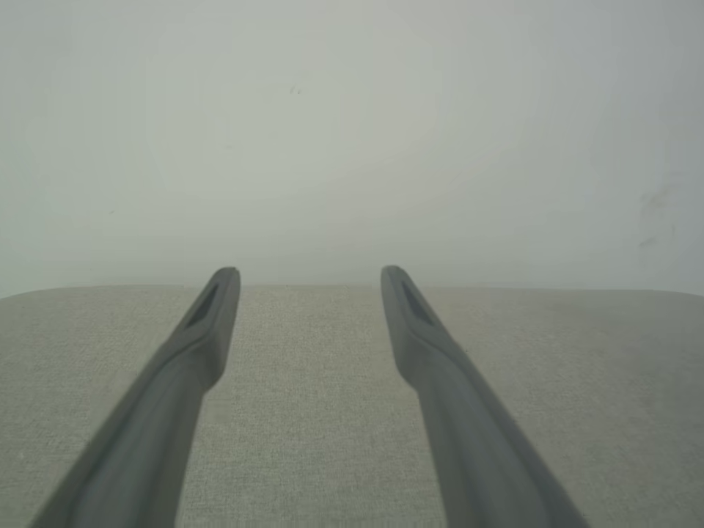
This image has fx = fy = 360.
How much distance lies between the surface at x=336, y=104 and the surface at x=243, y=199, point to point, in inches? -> 8.7 in.
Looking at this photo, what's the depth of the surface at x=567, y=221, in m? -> 0.738 m.
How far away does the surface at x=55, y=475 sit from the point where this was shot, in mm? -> 214 mm.
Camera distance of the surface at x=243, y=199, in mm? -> 613 mm.
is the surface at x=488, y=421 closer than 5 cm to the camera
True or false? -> False.
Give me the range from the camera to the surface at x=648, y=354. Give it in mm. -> 402 mm.
